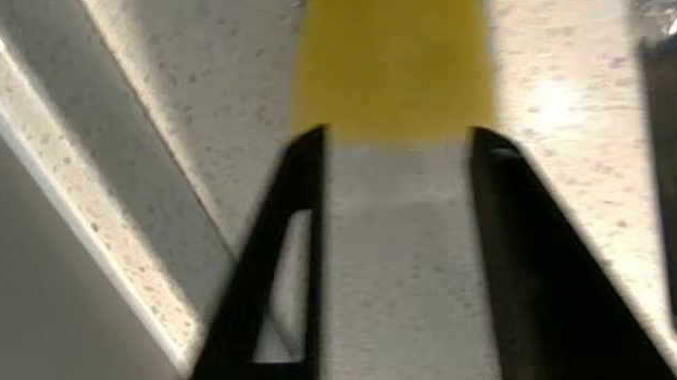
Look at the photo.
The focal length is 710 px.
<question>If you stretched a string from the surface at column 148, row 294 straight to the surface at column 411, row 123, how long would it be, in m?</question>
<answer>0.100</answer>
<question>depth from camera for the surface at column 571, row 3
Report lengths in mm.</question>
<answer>200</answer>
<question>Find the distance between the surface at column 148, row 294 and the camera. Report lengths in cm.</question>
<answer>22.8</answer>
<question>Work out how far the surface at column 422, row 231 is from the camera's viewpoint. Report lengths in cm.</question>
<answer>26.0</answer>
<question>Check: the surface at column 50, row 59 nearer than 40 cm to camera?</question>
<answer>Yes.</answer>
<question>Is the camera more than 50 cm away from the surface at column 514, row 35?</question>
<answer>No.</answer>
